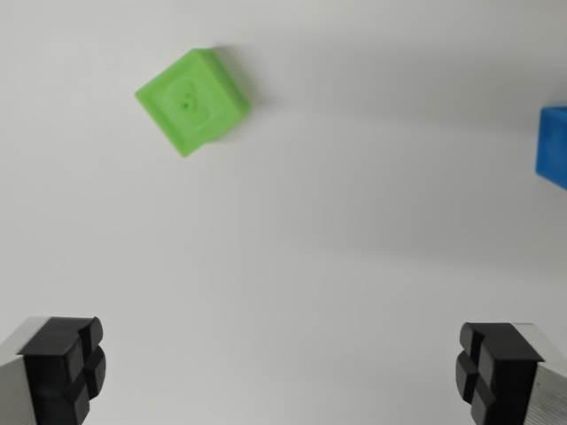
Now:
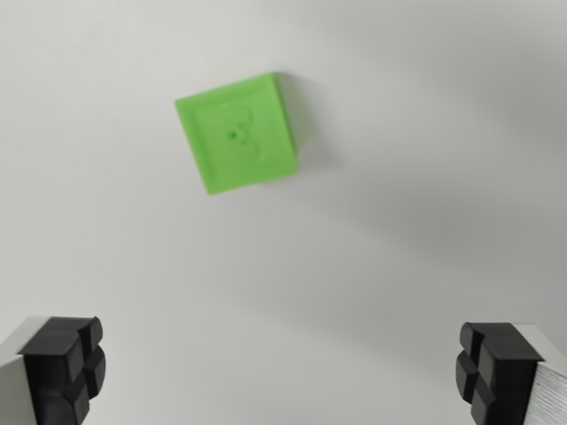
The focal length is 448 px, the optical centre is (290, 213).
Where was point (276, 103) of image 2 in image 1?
[208, 69]
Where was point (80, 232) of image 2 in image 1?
[109, 223]
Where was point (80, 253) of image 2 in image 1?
[115, 240]
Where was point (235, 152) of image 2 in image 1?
[191, 118]
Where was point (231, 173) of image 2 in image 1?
[194, 135]
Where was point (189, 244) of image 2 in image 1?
[193, 208]
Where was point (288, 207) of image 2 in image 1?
[258, 154]
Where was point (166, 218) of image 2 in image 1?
[169, 192]
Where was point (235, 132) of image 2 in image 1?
[186, 102]
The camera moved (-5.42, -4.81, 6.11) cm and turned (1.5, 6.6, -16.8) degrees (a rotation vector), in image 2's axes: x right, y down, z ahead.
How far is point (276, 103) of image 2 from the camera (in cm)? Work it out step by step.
Same point in image 1: (208, 69)
Lens distortion: small
Without the rotation = (208, 69) rotated by (-1.5, -6.6, 16.8) degrees = (200, 53)
Disparity in x = 200 - 276 = -76 px
Pixels from centre = 200 - 290 = -90 px
Depth = (focal length * move right - pixels from centre * move ahead) / disparity = (448 * (-5.42) - (-90) * 6.11) / (-76) = (-2428.16 - (-549.9)) / (-76) = -1878.26 / (-76) = 24.7 cm
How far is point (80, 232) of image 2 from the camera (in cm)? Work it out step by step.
Same point in image 1: (109, 223)
Lens distortion: small
Without the rotation = (109, 223) rotated by (-1.5, -6.6, 16.8) degrees = (50, 172)
Disparity in y = 172 - 232 = -60 px
Pixels from centre = 172 - 213 = -41 px
Depth = (focal length * move down - pixels from centre * move ahead) / disparity = (448 * (-4.81) - (-41) * 6.11) / (-60) = (-2154.88 - (-250.51)) / (-60) = -1904.37 / (-60) = 31.7 cm
